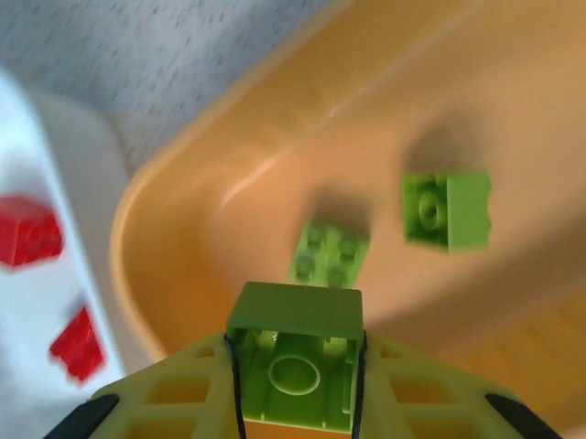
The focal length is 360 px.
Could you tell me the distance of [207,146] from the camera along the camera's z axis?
140 millimetres

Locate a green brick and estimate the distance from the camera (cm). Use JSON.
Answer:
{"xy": [295, 366], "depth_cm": 8.4}

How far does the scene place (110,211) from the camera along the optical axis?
6.75 inches

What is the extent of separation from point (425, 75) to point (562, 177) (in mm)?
77

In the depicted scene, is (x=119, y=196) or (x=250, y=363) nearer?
(x=250, y=363)

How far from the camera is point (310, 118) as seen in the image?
0.573 ft

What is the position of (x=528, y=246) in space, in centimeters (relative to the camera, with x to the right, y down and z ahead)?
(11.0, 1.1, 16.6)

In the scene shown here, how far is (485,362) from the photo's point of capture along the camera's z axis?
164 mm

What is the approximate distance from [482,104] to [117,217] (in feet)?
0.541

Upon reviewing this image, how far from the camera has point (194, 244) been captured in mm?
185

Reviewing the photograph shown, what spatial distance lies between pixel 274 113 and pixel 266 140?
0.022 metres

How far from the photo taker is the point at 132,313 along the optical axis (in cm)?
14.3

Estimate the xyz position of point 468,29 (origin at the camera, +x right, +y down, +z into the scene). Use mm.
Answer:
(77, -86, 158)

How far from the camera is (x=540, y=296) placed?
0.548 feet

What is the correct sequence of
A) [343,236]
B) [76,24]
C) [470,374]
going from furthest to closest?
1. [76,24]
2. [343,236]
3. [470,374]

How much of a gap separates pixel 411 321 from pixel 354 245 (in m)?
0.054

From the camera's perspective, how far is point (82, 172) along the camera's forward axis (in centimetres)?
16.2

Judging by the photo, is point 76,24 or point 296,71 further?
point 76,24
